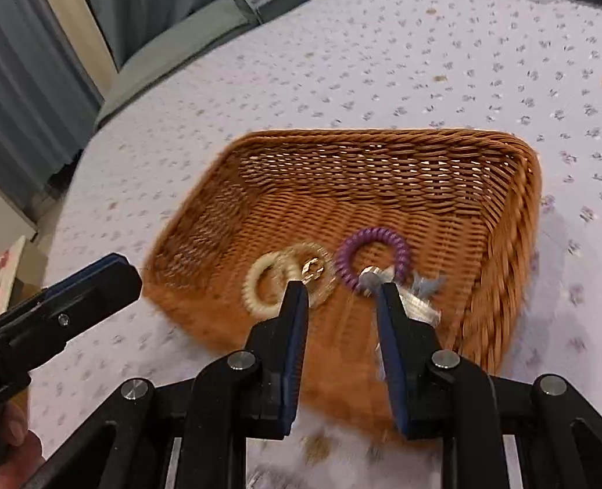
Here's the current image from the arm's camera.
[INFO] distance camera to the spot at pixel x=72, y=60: 62 inches
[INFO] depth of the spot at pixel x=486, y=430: 2 inches
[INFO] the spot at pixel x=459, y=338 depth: 8 inches
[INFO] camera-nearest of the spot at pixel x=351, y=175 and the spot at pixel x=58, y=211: the spot at pixel x=351, y=175
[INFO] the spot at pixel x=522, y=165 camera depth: 7 inches
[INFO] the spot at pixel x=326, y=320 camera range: 10 inches
